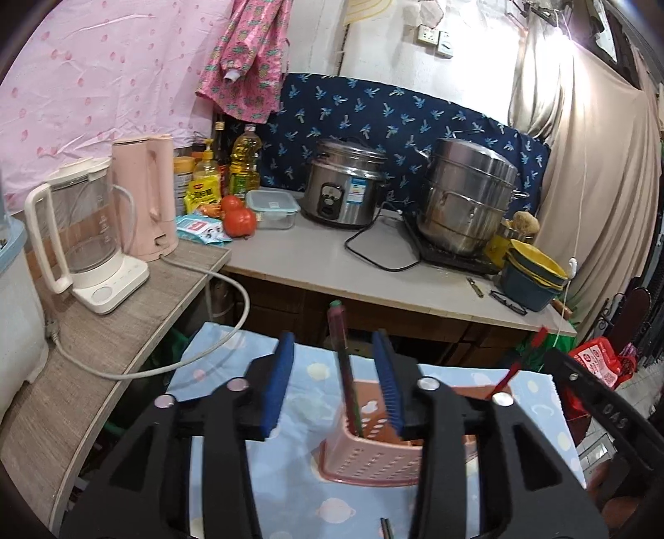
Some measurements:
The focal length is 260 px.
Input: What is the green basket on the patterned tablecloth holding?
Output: The basket is pink, not green; it holds chopstick-like sticks.
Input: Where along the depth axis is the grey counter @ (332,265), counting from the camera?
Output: About 23.6 inches
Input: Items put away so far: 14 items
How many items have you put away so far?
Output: 14 items
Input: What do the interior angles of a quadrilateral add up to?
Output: The interior angles of a quadrilateral add up to 360 degrees.
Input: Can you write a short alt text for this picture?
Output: Two black gripper jaws reach over a pink basket in a cluttered kitchen with pots and appliances on the counters.
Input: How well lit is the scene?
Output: Brightly and fairly evenly lit
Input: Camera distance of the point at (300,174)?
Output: About 40.7 inches
